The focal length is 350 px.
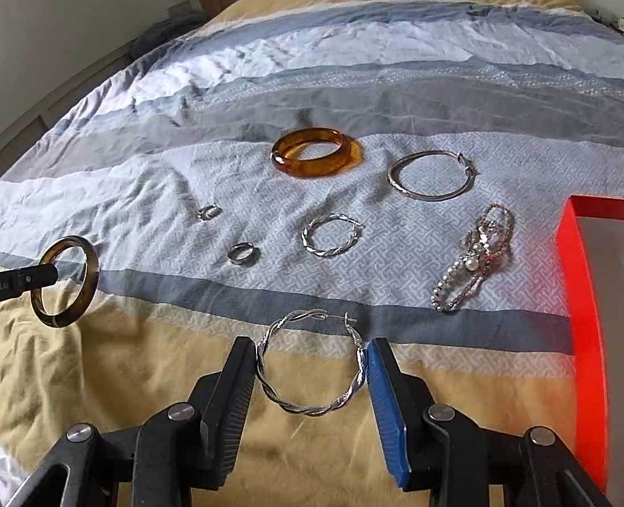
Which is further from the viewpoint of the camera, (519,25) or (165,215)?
(519,25)

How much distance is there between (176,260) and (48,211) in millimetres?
327

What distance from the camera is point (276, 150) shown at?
319 millimetres

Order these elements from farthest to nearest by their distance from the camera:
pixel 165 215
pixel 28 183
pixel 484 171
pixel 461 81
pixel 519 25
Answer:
pixel 519 25 → pixel 28 183 → pixel 461 81 → pixel 165 215 → pixel 484 171

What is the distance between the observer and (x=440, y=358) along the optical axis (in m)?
0.162

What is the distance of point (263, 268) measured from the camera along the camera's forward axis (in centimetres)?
23.1

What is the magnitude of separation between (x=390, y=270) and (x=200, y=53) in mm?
1022

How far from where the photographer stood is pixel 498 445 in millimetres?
65

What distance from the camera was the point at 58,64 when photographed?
1.168 m

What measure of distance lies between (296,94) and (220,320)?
1.105 feet

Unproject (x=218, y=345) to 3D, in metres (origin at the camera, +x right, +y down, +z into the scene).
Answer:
(-0.056, 0.055, 0.197)

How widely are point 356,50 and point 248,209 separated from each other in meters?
0.443

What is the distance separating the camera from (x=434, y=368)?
6.27 inches

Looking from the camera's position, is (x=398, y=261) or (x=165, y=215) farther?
(x=165, y=215)

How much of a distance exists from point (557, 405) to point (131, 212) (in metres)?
0.376

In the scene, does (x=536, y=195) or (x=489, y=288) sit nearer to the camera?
(x=489, y=288)

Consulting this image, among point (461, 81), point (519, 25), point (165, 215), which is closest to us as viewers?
point (165, 215)

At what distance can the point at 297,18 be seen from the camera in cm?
90.3

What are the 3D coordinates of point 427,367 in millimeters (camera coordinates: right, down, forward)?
(58, 57, 161)

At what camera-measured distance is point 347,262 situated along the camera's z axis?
22.1 centimetres

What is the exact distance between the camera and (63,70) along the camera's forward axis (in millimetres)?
1208

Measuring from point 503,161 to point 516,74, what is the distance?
0.238 metres

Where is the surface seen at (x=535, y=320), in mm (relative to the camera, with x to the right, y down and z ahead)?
(121, 36, 157)
